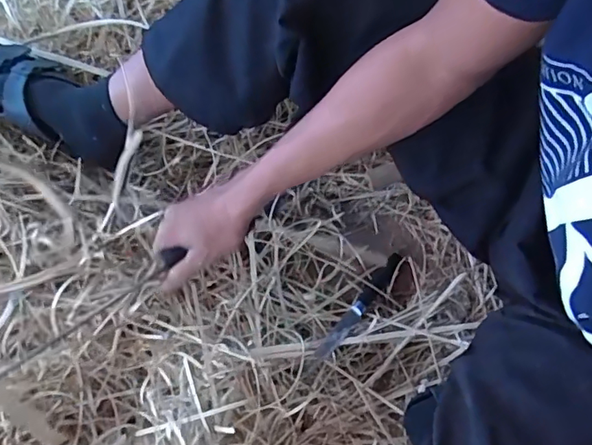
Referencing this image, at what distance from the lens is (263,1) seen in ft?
1.553

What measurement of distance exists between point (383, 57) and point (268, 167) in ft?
0.467

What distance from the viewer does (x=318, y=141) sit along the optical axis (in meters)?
0.456

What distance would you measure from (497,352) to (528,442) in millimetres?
90

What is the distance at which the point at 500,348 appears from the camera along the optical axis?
42.7 centimetres

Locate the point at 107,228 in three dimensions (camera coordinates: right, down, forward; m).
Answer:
(-0.247, 0.008, 0.666)

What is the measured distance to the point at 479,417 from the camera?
36.8 cm

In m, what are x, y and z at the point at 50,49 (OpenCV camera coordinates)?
(-0.370, -0.260, 0.764)

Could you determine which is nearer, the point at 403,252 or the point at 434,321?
the point at 434,321

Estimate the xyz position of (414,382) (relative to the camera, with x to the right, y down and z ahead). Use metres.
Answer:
(0.155, 0.209, 0.664)

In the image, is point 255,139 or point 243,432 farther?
point 255,139

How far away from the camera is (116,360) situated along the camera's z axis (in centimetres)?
63.8

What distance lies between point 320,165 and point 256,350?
289 millimetres

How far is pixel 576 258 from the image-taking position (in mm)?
302

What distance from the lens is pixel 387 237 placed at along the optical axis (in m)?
0.746

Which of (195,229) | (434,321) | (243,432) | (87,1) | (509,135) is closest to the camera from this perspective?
(509,135)

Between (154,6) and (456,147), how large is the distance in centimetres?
52.7

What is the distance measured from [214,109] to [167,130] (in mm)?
204

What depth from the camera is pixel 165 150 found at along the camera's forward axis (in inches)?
28.79

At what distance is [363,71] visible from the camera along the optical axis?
0.436m

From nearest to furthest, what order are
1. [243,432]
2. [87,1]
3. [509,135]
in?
[509,135]
[243,432]
[87,1]

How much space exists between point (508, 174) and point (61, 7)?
26.53 inches
